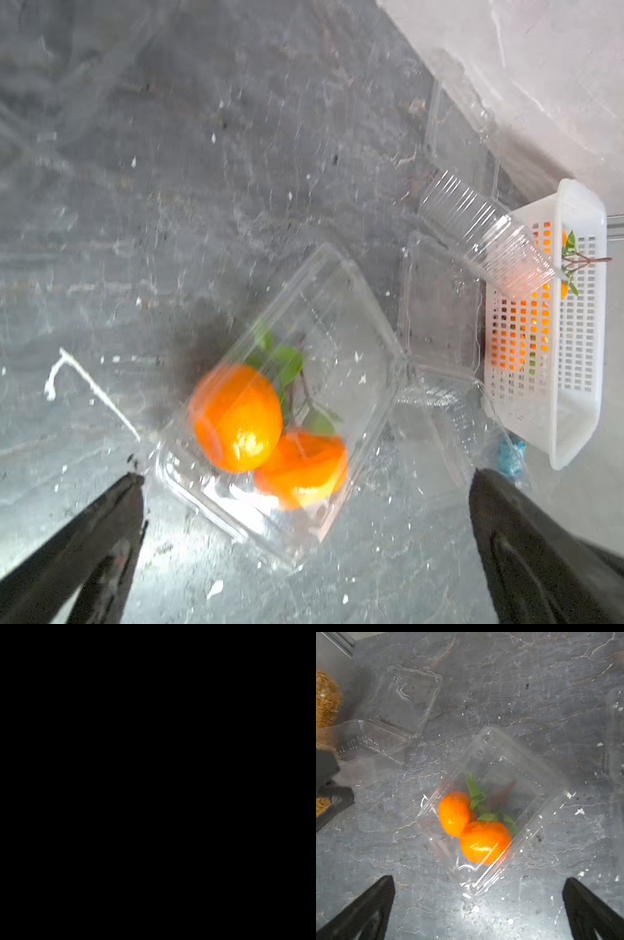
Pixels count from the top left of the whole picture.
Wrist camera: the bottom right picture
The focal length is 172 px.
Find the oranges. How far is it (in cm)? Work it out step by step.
Location: (484, 841)
Opposite edges: (469, 861), (497, 822)
Apparent span = sqrt((497 - 469)^2 + (861 - 822)^2) = 48 px
Physical span ≈ 5.4 cm
Depth = focal length * physical span / apparent span = 172 * 5.4 / 48 = 19.4 cm
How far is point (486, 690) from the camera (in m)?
0.308
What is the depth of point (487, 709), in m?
0.302
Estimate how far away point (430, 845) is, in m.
0.294
